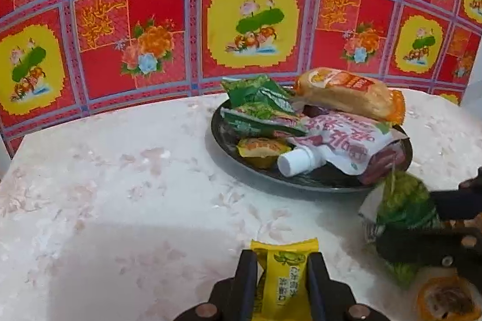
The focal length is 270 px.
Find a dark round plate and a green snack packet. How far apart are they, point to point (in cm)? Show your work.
Dark round plate: pixel (328, 179), depth ≈ 16.9 cm
Green snack packet: pixel (254, 90), depth ≈ 18.6 cm
Offset in the image plane ≈ 8.2 cm
Depth offset = 18.6 − 16.9 = 1.7 cm
Straight-line distance = √(offset in the image plane² + depth offset²) = √(8.2² + 1.7²) = 8.4 cm
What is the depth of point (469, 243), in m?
0.093
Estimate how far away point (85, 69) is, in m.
0.234
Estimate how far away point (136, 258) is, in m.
0.135
